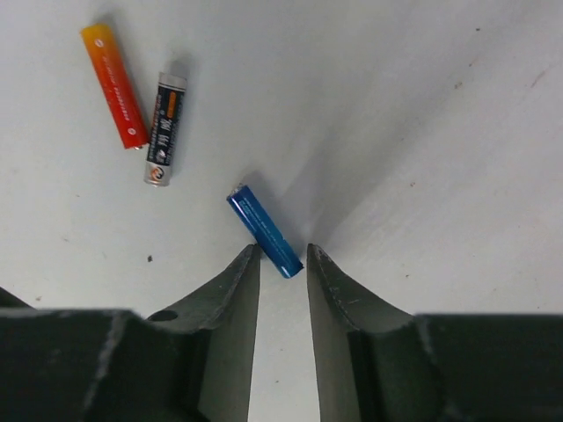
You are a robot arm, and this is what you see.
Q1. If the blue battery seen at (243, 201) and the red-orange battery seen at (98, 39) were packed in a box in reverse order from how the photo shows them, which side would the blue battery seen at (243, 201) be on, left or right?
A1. left

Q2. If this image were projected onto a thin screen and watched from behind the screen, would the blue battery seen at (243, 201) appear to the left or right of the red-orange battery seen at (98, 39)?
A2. left

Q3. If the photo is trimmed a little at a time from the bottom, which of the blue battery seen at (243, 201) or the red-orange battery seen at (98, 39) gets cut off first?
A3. the blue battery

